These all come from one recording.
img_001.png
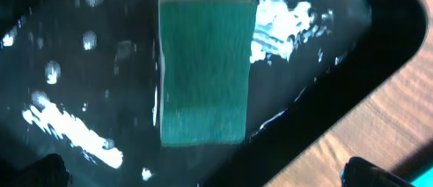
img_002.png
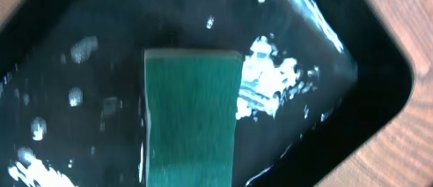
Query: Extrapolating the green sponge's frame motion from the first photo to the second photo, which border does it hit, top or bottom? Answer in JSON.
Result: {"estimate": "bottom"}
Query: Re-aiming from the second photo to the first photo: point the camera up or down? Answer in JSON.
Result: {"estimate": "down"}
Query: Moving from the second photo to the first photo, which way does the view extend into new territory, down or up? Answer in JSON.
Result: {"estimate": "down"}
